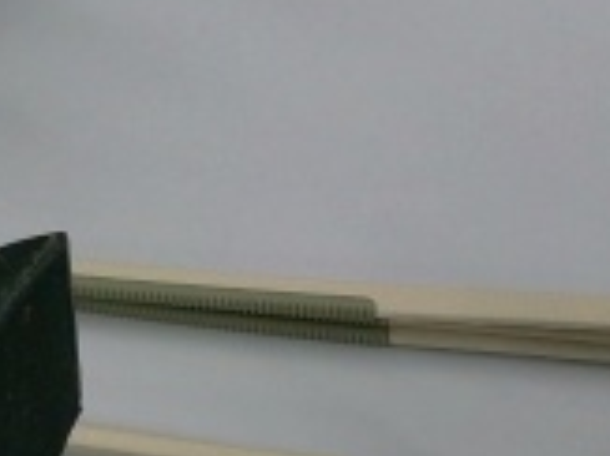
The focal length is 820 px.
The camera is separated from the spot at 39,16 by 38.3 cm.
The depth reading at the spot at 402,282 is 25.1 cm.
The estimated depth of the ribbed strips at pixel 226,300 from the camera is 25.0 cm.
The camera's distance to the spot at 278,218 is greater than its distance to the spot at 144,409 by 4.9 cm.
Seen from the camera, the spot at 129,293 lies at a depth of 25.4 cm.
